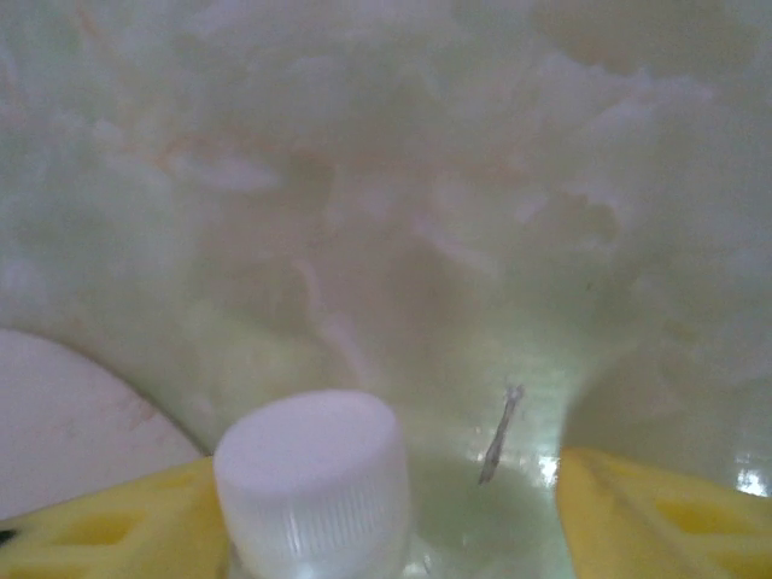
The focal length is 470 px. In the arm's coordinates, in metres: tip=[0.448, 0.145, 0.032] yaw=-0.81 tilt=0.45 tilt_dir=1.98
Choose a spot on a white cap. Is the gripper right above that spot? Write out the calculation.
White cap: pixel (311, 469)
Going straight down, the gripper lands at: (398, 474)
Offset right in the picture ~ -0.004 m
Offset up in the picture ~ 0.016 m
Picture right, in the arm's axes = (cos(yaw), sin(yaw)) = (cos(-0.81), sin(-0.81)) = (0.689, -0.724)
Picture up, in the arm's axes = (-sin(yaw), cos(yaw)) = (0.724, 0.689)
Move = offset right * picture right + offset up * picture up = -0.004 * (0.689, -0.724) + 0.016 * (0.724, 0.689) = (0.009, 0.014) m
Goal = tip + move = (0.448, 0.145) + (0.009, 0.014) = (0.457, 0.159) m
Distance to move = sqrt(0.009**2 + 0.014**2) = 0.017 m
Lined up (within 0.02 m)? 0.017 < 0.02, so yes
